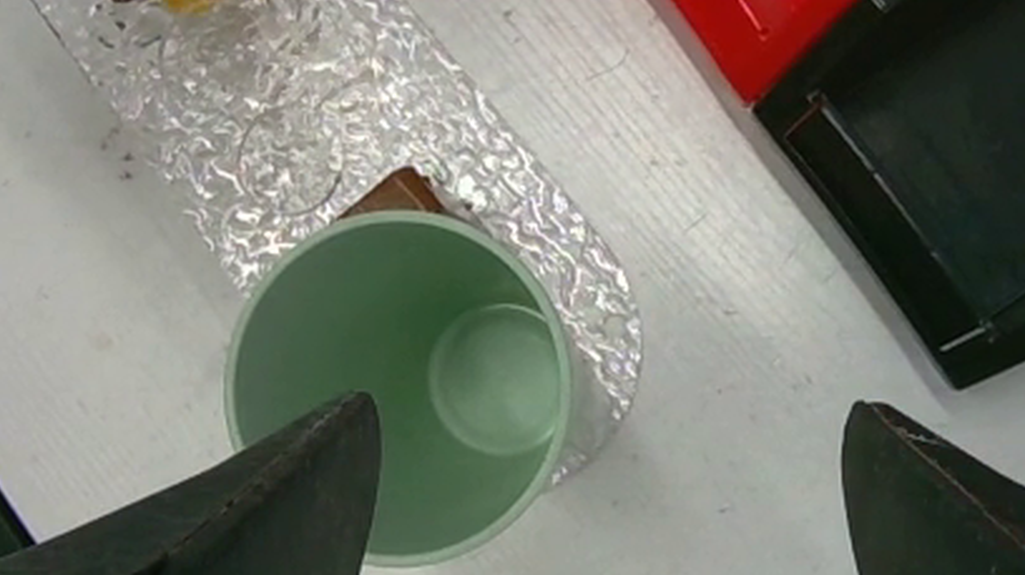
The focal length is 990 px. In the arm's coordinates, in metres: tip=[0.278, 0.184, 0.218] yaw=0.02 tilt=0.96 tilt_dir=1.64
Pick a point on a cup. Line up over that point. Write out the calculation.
Cup: at (405, 310)
Going straight down, the gripper lands at: (660, 406)
Gap right in the image ≈ -0.080 m
Gap up in the image ≈ 0.032 m
Image right, in the arm's axes = (cos(yaw), sin(yaw)) = (cos(0.02), sin(0.02)) = (1.000, 0.020)
Image up, in the arm's axes = (-sin(yaw), cos(yaw)) = (-0.020, 1.000)
Move = gap right × image right + gap up × image up = -0.080 × (1.000, 0.020) + 0.032 × (-0.020, 1.000) = (-0.081, 0.030) m
Target = tip + move = (0.278, 0.184) + (-0.081, 0.030) = (0.197, 0.214) m
Length of the move = √((-0.081)² + 0.030²) = 0.086 m
Lined up before the move (within 0.02 m)? 0.086 ≥ 0.02, so no
